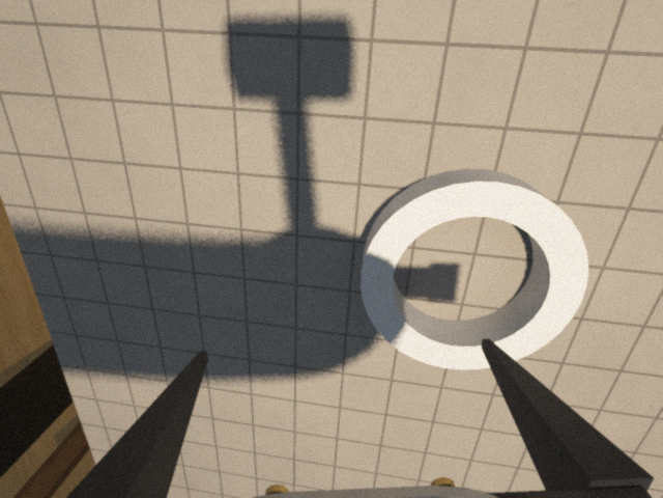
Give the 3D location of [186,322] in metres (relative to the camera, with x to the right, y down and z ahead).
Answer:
(-0.100, 0.050, 0.255)

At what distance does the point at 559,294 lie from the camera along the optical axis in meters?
0.182

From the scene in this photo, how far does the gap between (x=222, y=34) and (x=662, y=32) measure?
0.189m

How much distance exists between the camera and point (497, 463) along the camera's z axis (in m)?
0.272

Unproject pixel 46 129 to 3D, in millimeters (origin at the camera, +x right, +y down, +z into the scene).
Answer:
(-161, -67, 208)

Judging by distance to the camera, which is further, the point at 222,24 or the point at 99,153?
the point at 99,153

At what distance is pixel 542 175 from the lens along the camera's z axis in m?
0.182

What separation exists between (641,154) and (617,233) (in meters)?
0.040

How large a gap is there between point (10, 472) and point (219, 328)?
108.06 inches

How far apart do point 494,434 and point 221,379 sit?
200 mm

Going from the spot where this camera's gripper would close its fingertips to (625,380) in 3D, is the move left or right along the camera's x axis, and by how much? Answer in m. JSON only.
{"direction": "right", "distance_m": 0.174}

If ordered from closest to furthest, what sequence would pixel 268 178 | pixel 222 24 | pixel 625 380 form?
pixel 222 24 → pixel 268 178 → pixel 625 380

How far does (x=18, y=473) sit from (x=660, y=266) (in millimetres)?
2929

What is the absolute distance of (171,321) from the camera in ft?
0.843

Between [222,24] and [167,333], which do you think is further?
[167,333]

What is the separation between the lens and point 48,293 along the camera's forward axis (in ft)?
0.859

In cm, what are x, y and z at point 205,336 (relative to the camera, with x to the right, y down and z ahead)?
(-8.8, 6.1, 25.9)

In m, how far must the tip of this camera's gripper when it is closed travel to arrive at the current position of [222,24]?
0.157

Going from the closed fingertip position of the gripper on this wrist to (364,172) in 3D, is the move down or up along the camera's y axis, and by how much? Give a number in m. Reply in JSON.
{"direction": "up", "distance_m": 0.079}

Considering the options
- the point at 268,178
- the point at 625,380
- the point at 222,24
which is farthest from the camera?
the point at 625,380

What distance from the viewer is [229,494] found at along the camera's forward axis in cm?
33.8

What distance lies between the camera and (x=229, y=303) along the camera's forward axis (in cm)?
24.3

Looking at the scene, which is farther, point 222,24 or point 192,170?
point 192,170

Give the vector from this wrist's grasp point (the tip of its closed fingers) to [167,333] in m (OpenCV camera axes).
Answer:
(-0.122, 0.021, 0.118)

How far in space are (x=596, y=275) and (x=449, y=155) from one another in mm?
105

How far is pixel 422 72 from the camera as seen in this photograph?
170mm

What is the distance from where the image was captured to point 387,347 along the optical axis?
24.1 cm
